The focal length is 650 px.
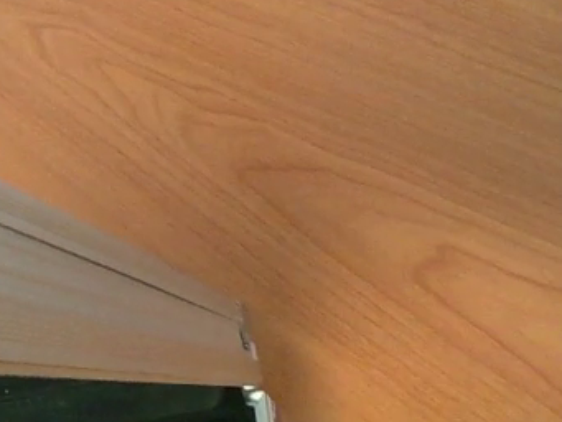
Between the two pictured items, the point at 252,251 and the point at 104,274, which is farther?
the point at 252,251

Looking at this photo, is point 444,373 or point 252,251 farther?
point 252,251

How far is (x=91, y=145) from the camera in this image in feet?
1.240

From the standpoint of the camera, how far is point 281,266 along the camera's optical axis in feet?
1.028

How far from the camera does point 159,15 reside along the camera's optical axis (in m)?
0.413

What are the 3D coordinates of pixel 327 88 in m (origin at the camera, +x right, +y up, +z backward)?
(0.024, 0.065, -0.355)

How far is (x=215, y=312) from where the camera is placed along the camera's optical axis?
0.247m

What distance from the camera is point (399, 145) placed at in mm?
328

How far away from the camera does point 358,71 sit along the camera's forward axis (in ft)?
1.164

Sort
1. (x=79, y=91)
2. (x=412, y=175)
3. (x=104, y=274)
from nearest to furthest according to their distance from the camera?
(x=104, y=274) → (x=412, y=175) → (x=79, y=91)

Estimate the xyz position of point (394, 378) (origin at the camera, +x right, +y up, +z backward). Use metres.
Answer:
(0.048, -0.072, -0.276)

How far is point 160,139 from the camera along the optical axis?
0.367 metres

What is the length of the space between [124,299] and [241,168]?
170 millimetres

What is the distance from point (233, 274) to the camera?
12.47 inches

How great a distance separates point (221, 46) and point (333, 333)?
0.620ft

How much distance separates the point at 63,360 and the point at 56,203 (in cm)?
23.7

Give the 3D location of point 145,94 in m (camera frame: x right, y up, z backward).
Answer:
(-0.081, 0.069, -0.385)

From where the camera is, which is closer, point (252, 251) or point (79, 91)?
point (252, 251)

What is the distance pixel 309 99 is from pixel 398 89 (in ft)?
0.151

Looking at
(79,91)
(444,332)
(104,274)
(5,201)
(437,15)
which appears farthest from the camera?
(79,91)

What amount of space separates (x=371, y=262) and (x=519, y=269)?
0.206 ft

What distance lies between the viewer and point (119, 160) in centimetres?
36.8

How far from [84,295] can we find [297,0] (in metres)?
0.274
